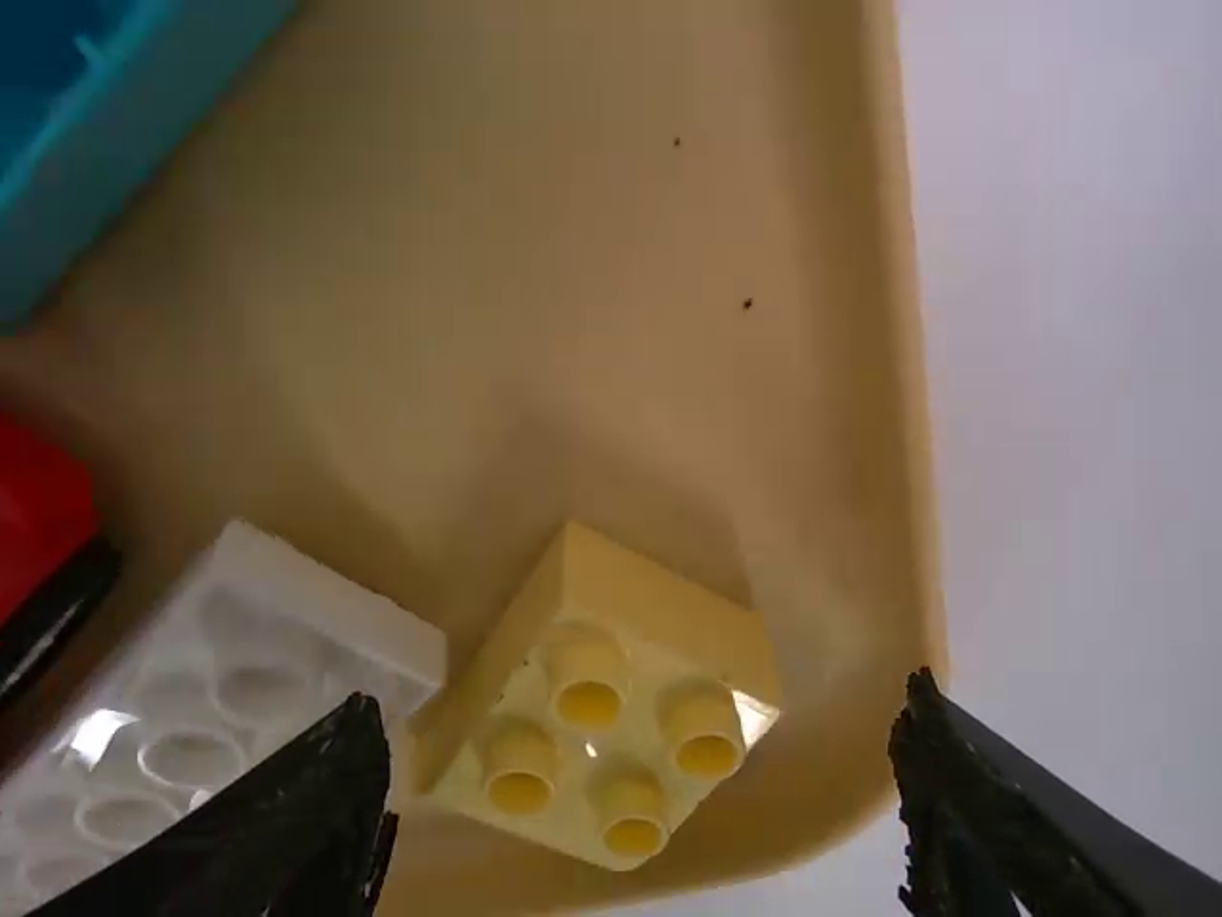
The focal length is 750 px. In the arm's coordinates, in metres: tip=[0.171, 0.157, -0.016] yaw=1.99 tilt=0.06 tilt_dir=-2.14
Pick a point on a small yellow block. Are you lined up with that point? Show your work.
Small yellow block: pixel (642, 705)
Going straight down, the gripper lands at: (631, 736)
Gap right in the image ≈ 0.001 m
Gap up in the image ≈ 0.005 m
Image right, in the arm's axes = (cos(yaw), sin(yaw)) = (cos(1.99), sin(1.99)) = (-0.407, 0.913)
Image up, in the arm's axes = (-sin(yaw), cos(yaw)) = (-0.913, -0.407)
Move = gap right · image right + gap up · image up = 0.001 · (-0.407, 0.913) + 0.005 · (-0.913, -0.407) = (-0.005, -0.001) m
New position = tip + move = (0.171, 0.157) + (-0.005, -0.001) = (0.166, 0.156) m
Length of the move = √((-0.005)² + (-0.001)²) = 0.005 m
Lined up (within 0.02 m)? 0.005 < 0.02, so yes
